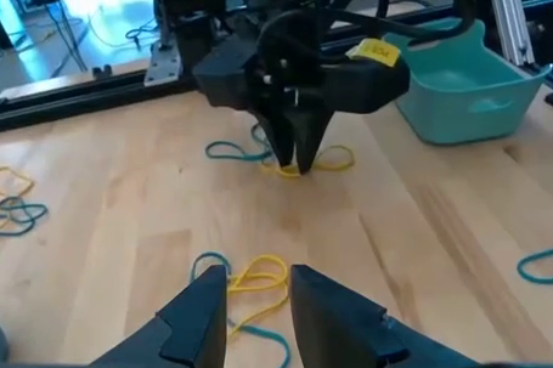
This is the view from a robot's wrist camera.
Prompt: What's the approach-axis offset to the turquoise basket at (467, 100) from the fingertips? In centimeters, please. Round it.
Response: about 24 centimeters

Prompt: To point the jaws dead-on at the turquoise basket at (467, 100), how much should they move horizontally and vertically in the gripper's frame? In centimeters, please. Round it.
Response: right 19 centimeters, up 4 centimeters

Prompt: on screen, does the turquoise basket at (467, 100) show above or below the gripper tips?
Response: above

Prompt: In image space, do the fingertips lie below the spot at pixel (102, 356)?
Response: no

